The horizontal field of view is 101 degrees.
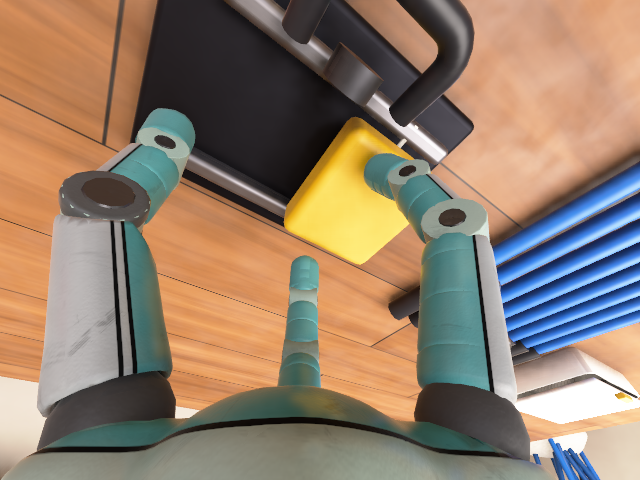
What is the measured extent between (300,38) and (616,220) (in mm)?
262

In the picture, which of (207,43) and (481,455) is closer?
(481,455)

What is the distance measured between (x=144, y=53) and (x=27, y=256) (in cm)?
24.3

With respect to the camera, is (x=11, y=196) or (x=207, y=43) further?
(x=11, y=196)

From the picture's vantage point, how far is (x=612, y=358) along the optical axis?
405 mm

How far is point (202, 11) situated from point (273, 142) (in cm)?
6.9

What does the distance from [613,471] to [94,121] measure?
230.5 centimetres

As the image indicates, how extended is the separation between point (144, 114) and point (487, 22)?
19.7 centimetres

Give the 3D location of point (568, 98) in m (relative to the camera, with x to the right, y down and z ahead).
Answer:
(0.152, -0.086, 0.161)

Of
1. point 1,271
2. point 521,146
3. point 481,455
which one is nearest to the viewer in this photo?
point 481,455

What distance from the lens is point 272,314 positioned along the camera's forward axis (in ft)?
1.051

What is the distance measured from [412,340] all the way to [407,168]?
0.324 metres

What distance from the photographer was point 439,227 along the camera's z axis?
7.6 centimetres

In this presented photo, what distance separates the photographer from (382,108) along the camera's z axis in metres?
0.142

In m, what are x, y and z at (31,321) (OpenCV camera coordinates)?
(-0.361, 0.102, 0.330)

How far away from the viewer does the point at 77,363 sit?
44 mm

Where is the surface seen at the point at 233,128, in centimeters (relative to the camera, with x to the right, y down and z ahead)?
(-5.3, -6.9, 16.3)

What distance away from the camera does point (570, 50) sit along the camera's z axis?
14.5 cm

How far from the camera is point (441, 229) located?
0.248 ft

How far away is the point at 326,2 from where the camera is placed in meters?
0.091

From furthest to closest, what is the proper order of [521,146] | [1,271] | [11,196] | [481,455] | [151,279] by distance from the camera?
[1,271] > [11,196] > [521,146] > [151,279] > [481,455]

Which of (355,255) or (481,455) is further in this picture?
(355,255)

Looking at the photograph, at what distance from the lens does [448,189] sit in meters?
0.088
